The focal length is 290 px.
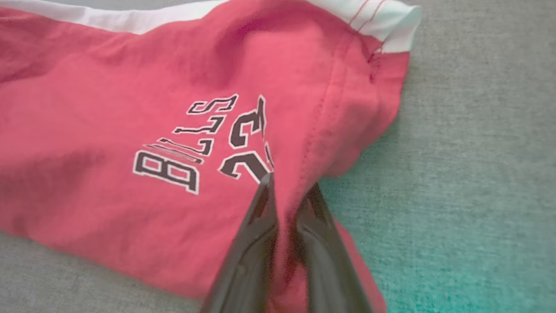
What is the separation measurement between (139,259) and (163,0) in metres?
0.217

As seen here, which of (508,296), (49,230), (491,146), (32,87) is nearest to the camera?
(508,296)

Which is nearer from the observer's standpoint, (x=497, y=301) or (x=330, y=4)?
(x=497, y=301)

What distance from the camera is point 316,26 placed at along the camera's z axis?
0.402 feet

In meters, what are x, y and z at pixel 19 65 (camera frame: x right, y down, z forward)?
(-0.163, -0.057, 0.183)

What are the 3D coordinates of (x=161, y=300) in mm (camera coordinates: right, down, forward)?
(-42, 52, 106)

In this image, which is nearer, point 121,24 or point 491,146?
point 491,146

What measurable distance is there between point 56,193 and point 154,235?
0.053m

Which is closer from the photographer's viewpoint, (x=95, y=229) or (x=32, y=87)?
(x=95, y=229)

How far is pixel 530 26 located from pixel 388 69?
72 millimetres

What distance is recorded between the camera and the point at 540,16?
0.128 metres

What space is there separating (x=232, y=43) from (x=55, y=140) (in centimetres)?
8.9

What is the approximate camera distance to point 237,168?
11.5cm

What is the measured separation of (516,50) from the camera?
0.396 ft

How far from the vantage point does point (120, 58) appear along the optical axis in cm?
17.5

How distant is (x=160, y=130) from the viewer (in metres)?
0.139

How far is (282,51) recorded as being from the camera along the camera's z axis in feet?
0.374

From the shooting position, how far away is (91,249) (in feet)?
0.372

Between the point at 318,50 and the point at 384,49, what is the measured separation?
32mm

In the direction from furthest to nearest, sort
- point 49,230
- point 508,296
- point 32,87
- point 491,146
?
point 32,87 > point 49,230 > point 491,146 > point 508,296

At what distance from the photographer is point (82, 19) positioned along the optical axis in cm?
19.9

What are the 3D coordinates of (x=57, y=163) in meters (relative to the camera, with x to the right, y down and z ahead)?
(-0.089, 0.003, 0.118)

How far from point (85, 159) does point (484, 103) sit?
0.159 meters
